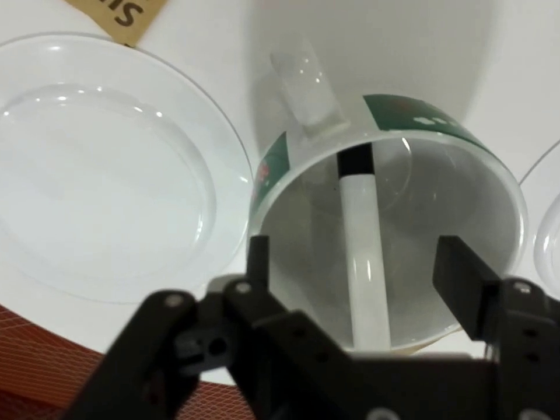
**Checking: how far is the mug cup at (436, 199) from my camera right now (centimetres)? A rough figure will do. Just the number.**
24

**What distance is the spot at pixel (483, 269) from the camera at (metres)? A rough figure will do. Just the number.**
0.14

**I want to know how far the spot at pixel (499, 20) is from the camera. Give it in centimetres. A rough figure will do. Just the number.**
22

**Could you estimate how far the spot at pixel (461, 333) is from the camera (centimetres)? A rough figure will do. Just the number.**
34

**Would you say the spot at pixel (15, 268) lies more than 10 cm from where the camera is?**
yes

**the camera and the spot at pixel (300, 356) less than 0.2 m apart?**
yes

